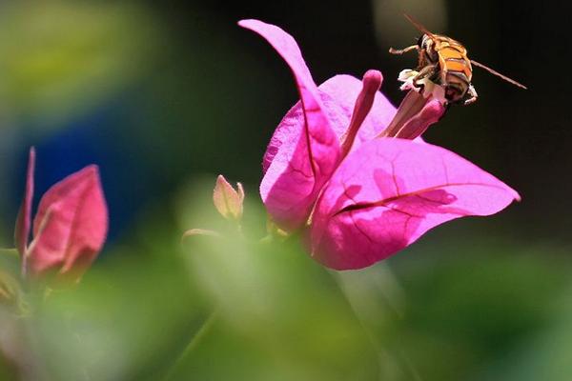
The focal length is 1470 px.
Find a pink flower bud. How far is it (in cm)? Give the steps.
Location: (63, 225)
Endpoints: (40, 274), (91, 165)
Size in pixels = sqrt((91 - 40)^2 + (274 - 165)^2) = 120 px
Physical size: about 1.7 cm
Distance from the camera = focal length * physical size / size in pixels = 1470 * 1.7 / 120 = 20.8 cm
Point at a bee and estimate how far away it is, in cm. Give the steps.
Location: (446, 65)
Endpoints: (405, 17), (525, 88)
Size in pixels = sqrt((525 - 405)^2 + (88 - 17)^2) = 139 px
Physical size: about 2.5 cm
Distance from the camera = focal length * physical size / size in pixels = 1470 * 2.5 / 139 = 26.4 cm
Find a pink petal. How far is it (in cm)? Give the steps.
Location: (398, 201)
Endpoints: (310, 231), (493, 176)
Size in pixels = sqrt((493 - 310)^2 + (231 - 176)^2) = 191 px
Physical size: about 3.0 cm
Distance from the camera = focal length * physical size / size in pixels = 1470 * 3.0 / 191 = 23.1 cm
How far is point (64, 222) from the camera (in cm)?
20.4
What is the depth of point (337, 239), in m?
0.231
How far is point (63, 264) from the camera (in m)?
0.204
